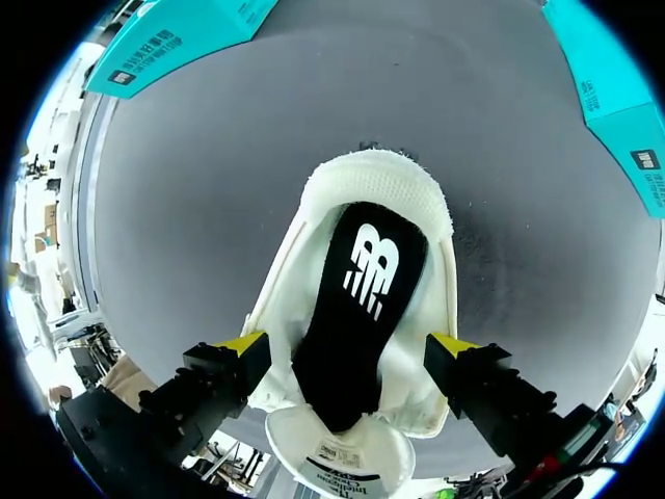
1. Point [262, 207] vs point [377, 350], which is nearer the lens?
point [377, 350]
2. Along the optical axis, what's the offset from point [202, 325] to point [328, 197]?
-5 inches
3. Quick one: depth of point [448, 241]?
4 inches
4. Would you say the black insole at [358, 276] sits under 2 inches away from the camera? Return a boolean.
false
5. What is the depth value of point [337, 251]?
5 inches
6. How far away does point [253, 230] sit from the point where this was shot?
7 inches
